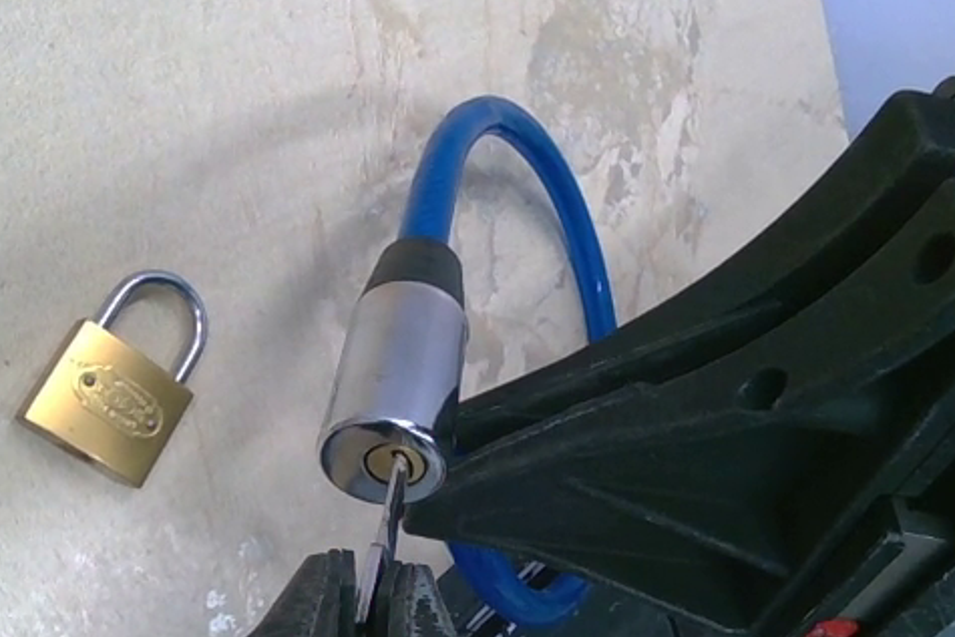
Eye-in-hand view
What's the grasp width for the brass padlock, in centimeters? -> 3.6 centimetres
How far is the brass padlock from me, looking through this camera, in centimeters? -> 22.5 centimetres
